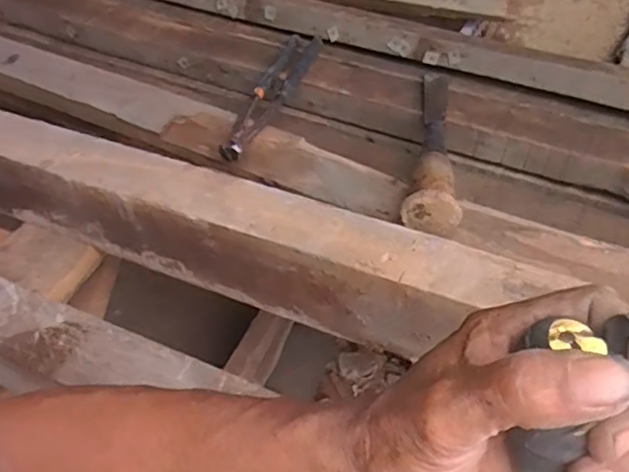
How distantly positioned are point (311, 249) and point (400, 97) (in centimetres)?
26.9

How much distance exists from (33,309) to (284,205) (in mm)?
219

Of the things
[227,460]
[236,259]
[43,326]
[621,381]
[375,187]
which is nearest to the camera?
[621,381]

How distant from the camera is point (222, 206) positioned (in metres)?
0.53

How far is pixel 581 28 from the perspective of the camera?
31.64 inches

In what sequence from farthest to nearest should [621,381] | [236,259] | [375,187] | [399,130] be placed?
[399,130] > [375,187] > [236,259] > [621,381]

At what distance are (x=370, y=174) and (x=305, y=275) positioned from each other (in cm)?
14.6

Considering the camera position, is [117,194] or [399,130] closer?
[117,194]

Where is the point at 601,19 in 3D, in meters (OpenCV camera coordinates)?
(0.382, -0.288, 0.796)

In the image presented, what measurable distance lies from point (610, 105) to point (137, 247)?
0.51 meters

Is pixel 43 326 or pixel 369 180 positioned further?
pixel 369 180

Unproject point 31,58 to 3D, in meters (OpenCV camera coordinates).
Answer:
(-0.362, -0.227, 0.764)

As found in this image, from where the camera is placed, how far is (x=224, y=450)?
0.931 ft

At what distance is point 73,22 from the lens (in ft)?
2.73

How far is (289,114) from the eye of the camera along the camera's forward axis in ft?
2.31

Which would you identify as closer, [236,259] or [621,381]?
[621,381]

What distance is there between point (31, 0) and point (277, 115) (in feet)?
1.49

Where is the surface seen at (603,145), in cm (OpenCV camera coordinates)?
(28.3, -8.8, 58.6)

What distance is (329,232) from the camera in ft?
1.65

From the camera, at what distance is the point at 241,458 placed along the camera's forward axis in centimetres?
28.1

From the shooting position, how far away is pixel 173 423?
0.30 m

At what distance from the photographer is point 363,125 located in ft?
2.27

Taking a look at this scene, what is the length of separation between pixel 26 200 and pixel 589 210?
0.58 m
